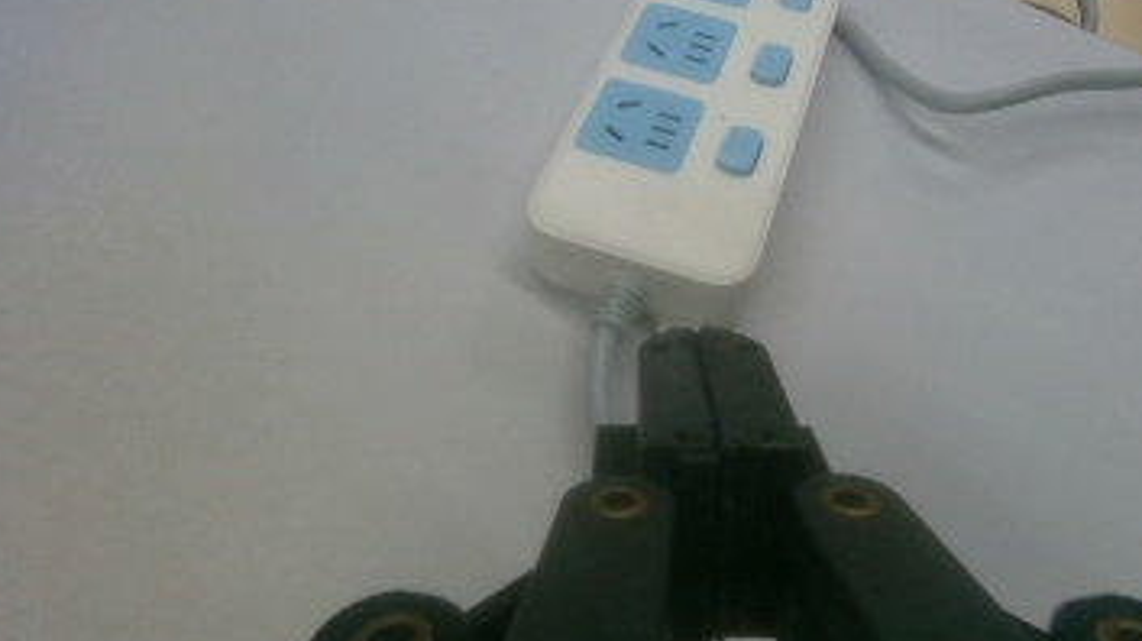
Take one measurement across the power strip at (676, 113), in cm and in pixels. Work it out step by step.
Physical size ~ 6.8 cm
Endpoints: (594, 87), (791, 150)
Size in the image = sqrt((791 - 594)**2 + (150 - 87)**2) = 207 px
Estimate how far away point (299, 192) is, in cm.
24.3
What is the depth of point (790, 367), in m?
0.22
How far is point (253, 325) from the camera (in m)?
0.22
